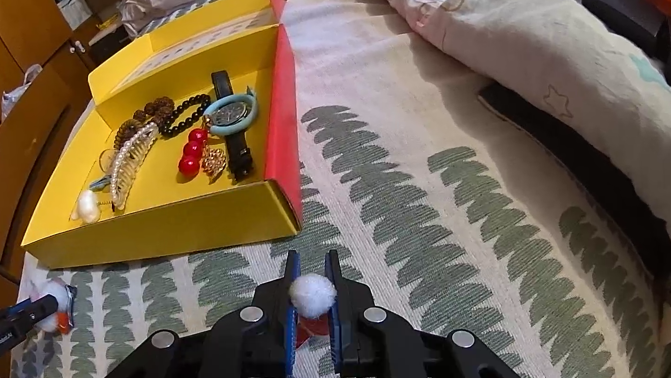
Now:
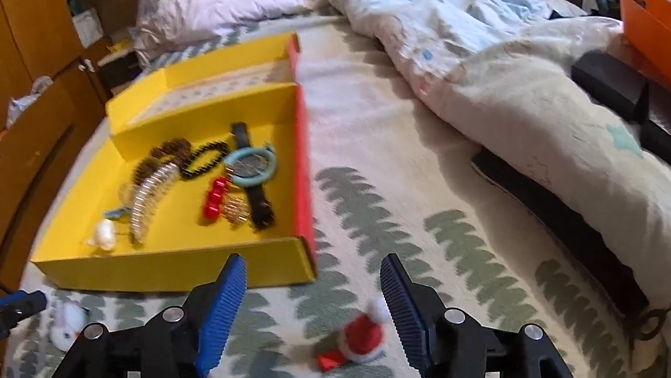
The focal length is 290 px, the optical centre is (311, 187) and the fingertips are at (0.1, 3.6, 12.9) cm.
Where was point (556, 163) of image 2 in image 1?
[577, 93]
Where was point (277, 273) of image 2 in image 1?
[254, 226]
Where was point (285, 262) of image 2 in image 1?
[262, 212]
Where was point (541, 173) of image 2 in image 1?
[560, 105]
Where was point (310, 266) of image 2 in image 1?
[290, 215]
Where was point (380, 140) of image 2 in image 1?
[375, 75]
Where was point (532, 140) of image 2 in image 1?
[547, 67]
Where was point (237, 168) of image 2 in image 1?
[217, 118]
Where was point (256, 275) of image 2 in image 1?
[234, 231]
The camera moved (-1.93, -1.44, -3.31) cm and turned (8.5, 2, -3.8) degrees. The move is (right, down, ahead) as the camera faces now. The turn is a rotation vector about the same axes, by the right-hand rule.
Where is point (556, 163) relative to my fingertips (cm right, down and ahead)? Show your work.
Same point in image 1: (577, 93)
Lens distortion: too large to triangulate
Depth by eye ≈ 18.1 cm
Right of the camera ≈ 21.1 cm
Down from the camera ≈ -2.0 cm
From the fingertips = (right, down, depth) - fingertips = (21.1, -2.0, 18.1) - (0.1, 3.6, 12.9) = (21.0, -5.6, 5.2) cm
Between the fingers? no
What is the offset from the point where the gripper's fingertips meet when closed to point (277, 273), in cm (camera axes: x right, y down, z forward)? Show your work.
Same point in image 1: (254, 226)
Lens distortion: small
Corrected for the turn = (254, 226) rotated by (-8.5, -2, 3.8) degrees = (237, 267)
Shift in x = 237 - 277 = -40 px
Pixels from centre = 237 - 311 = -74 px
Depth = (focal length × move right - pixels from centre × move ahead) / shift = (290 × (-1.93) - (-74) × (-3.31)) / (-40) = (-559.7 - 244.94) / (-40) = -804.64 / (-40) = 20.1 cm
Right of the camera ≈ -2.5 cm
Down from the camera ≈ 6.2 cm
From the fingertips = (right, down, depth) - fingertips = (-2.5, 6.2, 20.1) - (0.1, 3.6, 12.9) = (-2.6, 2.6, 7.2) cm
Between the fingers? no
